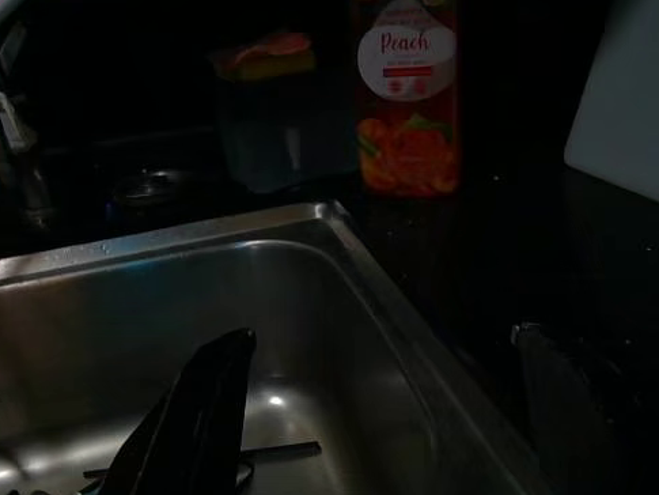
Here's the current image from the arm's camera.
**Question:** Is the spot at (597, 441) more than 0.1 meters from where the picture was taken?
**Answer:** No

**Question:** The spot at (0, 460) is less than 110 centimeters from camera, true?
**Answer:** Yes

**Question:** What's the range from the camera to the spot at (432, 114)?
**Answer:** 45.0 centimeters

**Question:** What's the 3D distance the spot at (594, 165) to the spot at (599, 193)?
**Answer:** 4.3 centimeters

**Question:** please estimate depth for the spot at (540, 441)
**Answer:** 9.5 centimeters

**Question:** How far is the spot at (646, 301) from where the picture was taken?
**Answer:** 31.2 centimeters

